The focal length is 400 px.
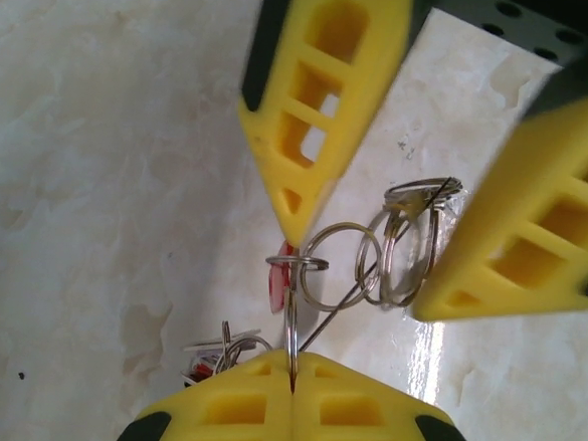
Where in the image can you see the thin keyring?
(291, 326)

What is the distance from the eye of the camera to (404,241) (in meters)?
0.259

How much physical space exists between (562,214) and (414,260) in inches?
7.11

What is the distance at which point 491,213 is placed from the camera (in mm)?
82

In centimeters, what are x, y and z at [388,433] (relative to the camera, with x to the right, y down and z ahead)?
(1.4, 3.3, 6.0)

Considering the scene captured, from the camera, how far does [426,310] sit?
9.0 cm

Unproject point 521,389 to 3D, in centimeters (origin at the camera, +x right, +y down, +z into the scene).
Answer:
(14.0, 10.4, 24.0)

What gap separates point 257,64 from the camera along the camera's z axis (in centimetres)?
8.0

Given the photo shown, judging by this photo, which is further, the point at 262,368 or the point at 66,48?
the point at 66,48

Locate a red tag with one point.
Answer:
[277,286]

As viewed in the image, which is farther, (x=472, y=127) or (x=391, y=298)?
(x=472, y=127)

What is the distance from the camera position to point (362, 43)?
0.072 metres

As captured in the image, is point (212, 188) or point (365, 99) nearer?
point (365, 99)

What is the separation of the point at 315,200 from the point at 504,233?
0.039 meters

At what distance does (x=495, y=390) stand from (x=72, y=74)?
341 mm

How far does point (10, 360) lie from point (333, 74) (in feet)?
0.804

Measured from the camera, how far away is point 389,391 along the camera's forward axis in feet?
0.237

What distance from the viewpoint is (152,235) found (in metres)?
0.243

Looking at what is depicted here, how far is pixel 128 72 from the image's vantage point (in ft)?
0.885
